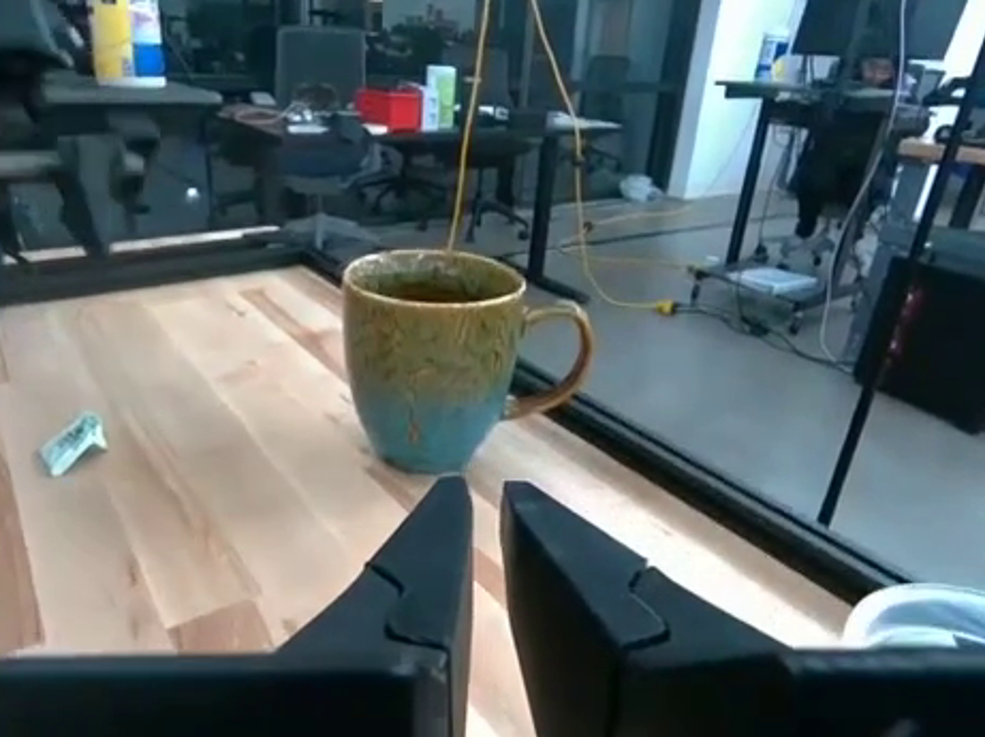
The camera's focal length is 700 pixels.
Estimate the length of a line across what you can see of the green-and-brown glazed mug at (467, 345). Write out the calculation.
True size ≈ 12.6 cm
Edges: (467, 255), (467, 462)
Apparent size = 462 - 255 = 207 px
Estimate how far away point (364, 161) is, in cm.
281.1
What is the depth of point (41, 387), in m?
0.49
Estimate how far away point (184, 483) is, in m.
0.39
